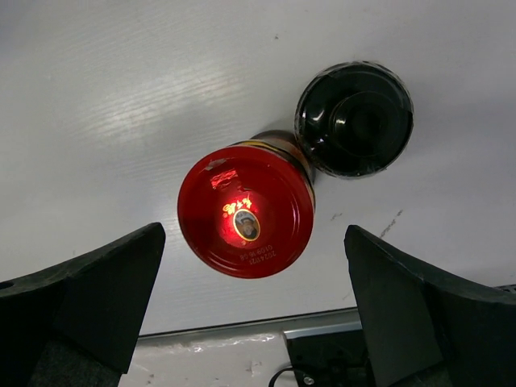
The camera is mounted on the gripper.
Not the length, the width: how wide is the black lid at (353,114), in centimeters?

About 5.5 centimeters.

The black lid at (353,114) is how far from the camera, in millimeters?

About 146 millimeters.

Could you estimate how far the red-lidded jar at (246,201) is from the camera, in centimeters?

About 14.3 centimeters.

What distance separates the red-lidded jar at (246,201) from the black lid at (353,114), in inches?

About 2.5 inches.

